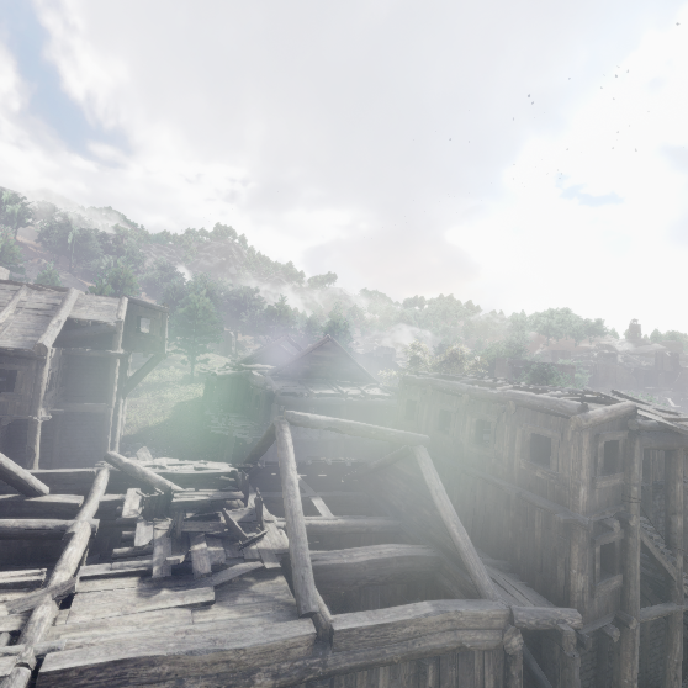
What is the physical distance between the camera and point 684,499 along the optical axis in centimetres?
1668

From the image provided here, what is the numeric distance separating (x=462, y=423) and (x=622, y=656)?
7.56 metres

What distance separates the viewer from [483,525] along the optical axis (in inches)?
542

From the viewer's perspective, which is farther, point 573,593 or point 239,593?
point 573,593

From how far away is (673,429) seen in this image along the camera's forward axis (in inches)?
458

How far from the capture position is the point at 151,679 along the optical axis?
255 inches

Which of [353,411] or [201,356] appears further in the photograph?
[201,356]

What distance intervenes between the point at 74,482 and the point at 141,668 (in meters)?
9.27

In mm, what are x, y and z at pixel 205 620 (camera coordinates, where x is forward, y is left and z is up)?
(7590, 2610, -5186)

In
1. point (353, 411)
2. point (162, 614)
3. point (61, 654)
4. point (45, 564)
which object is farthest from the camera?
point (353, 411)

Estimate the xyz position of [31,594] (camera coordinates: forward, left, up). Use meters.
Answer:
(7.49, 5.85, -4.69)

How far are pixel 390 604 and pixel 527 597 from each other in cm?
496

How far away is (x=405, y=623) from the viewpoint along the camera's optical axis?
829 centimetres

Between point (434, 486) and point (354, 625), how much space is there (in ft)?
16.9

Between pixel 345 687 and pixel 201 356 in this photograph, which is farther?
pixel 201 356

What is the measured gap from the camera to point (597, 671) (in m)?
14.4

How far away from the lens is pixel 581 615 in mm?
10257

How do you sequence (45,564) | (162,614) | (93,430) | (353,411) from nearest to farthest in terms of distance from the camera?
1. (162,614)
2. (45,564)
3. (93,430)
4. (353,411)

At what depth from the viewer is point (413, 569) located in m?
11.0

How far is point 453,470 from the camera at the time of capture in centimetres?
1545

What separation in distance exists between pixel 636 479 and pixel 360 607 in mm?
8690

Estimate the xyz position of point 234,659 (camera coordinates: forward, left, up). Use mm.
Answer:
(6974, 1879, -5394)

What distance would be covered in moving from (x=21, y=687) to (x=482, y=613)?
27.5 feet
